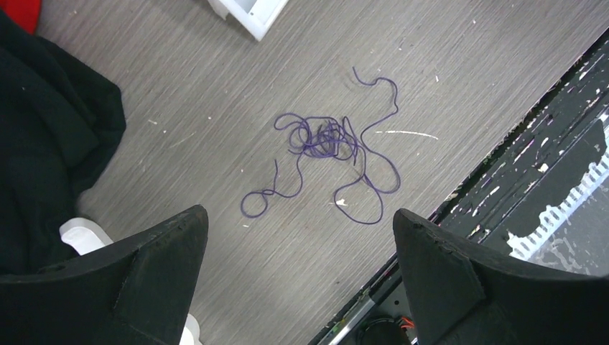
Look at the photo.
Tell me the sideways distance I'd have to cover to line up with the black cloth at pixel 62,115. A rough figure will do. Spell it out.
Left by two hundred twenty-five millimetres
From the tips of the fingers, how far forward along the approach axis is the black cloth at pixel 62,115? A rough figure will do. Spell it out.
One hundred forty-five millimetres
